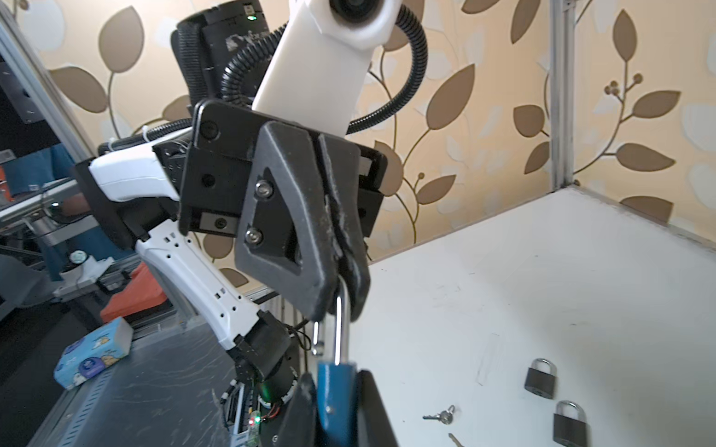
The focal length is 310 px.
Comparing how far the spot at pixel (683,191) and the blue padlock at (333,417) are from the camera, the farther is the spot at pixel (683,191).
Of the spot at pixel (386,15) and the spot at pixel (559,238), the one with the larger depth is the spot at pixel (559,238).
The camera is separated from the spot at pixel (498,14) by 66.7 cm.
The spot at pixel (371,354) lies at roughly 55.9 cm from the camera.
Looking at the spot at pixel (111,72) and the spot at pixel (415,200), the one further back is the spot at pixel (415,200).
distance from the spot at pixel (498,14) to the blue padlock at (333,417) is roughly 80.8 cm
